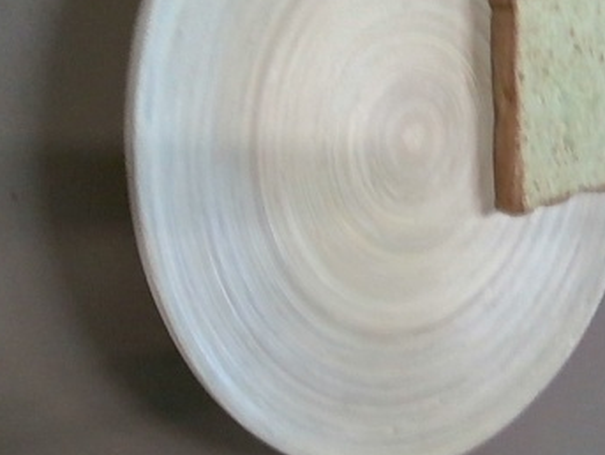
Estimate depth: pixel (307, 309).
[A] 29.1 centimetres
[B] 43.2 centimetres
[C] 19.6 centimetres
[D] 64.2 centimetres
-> A
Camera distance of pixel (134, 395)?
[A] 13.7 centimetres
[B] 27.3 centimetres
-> B
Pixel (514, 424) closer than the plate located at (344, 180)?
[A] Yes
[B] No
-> B
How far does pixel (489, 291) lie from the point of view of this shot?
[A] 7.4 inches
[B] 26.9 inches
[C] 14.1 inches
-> C
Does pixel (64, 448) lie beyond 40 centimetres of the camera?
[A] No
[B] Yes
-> A
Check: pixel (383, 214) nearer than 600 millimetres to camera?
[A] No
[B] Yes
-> B
